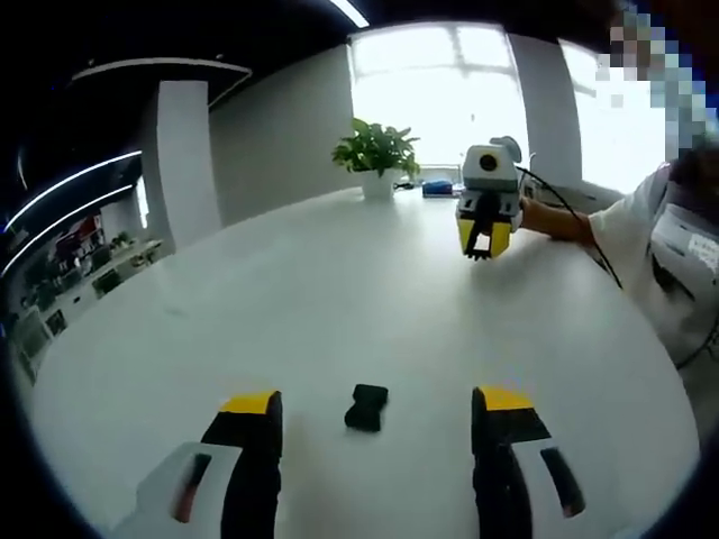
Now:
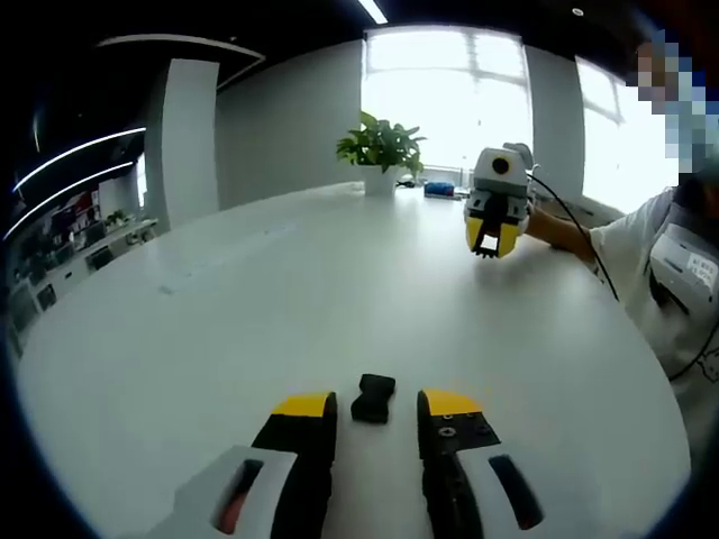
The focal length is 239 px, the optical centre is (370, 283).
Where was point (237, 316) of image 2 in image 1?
[240, 334]
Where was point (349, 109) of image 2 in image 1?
[342, 116]
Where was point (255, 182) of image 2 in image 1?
[256, 196]
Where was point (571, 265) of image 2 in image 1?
[572, 255]
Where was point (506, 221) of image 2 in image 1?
[498, 220]
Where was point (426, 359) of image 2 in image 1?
[422, 366]
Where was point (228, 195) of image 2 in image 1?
[230, 211]
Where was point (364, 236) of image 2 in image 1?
[362, 244]
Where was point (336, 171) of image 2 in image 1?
[335, 178]
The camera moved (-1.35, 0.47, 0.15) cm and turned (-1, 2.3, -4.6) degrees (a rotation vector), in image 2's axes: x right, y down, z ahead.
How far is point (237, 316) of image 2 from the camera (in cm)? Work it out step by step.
Match in image 1: (240, 334)
Lens distortion: too large to triangulate
Depth: about 20.4 cm
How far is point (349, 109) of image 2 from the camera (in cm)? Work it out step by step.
Match in image 1: (342, 116)
Lens distortion: too large to triangulate
Depth: about 201.2 cm
